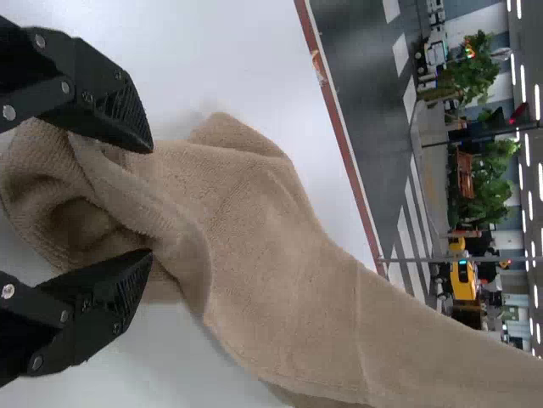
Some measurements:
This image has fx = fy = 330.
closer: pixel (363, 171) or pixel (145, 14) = Pixel (145, 14)
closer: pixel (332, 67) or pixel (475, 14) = Pixel (332, 67)
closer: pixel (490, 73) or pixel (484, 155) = Pixel (490, 73)
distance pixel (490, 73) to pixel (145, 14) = 32ft
